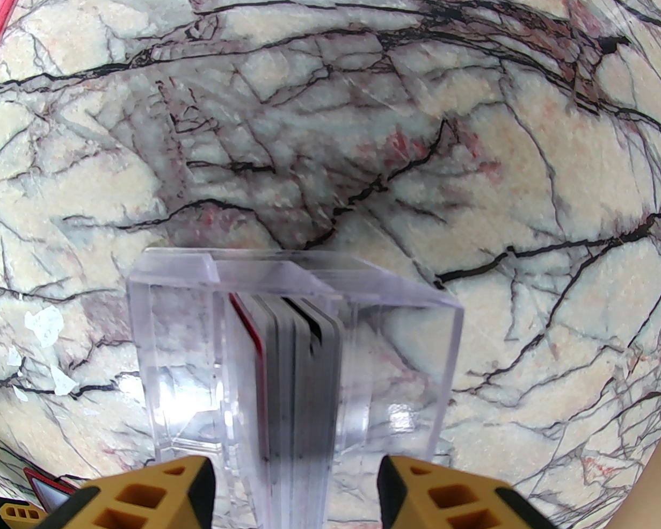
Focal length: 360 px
i need the depth for the point at (49, 279)
Measure in cm. A rough figure will do. Write numbers in words.
fifteen centimetres
Estimate depth: the point at (132, 80). Measure in cm. A rough figure will do. Write numbers in words.
thirteen centimetres
How far from the camera would you say the point at (407, 151) is? Measure in cm. A rough figure will do. Write numbers in words.
fourteen centimetres
Give me the depth of the point at (22, 306). Measure in cm. A rough figure will do. Write numbers in words.
fifteen centimetres
Tell me if the point at (325, 158) is beyond 20 centimetres from the camera. Reply YES or NO.
NO
What's the depth to the point at (32, 372)? Measure in cm. A rough figure will do. Write numbers in words.
sixteen centimetres
In this photo, does the point at (335, 142) lie less than 20 centimetres from the point the shot was taken from? Reply YES or NO.
YES
